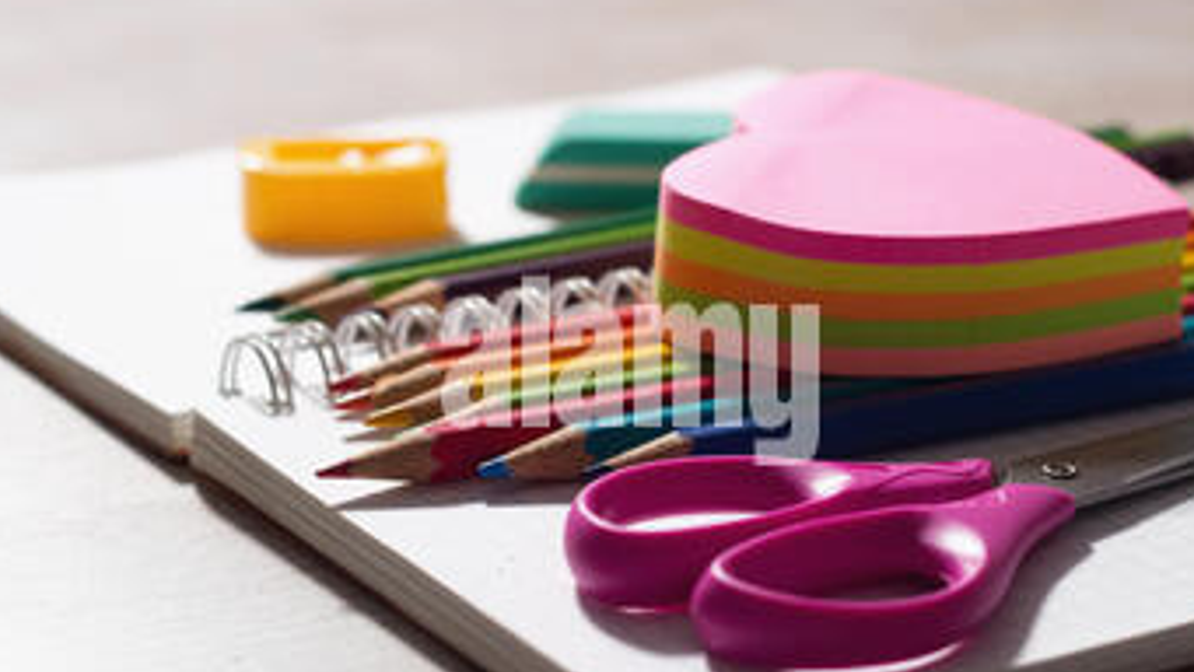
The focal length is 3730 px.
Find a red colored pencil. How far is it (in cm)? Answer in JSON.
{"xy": [498, 432], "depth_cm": 50.7}
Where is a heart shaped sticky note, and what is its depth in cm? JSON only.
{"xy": [926, 232], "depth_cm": 52.8}
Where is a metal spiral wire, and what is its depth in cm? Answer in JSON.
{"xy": [407, 334], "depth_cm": 56.4}
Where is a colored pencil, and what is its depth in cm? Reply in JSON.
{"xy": [642, 432], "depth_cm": 50.7}
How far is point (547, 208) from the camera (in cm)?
64.5
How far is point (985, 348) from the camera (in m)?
0.534
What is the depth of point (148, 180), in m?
0.659
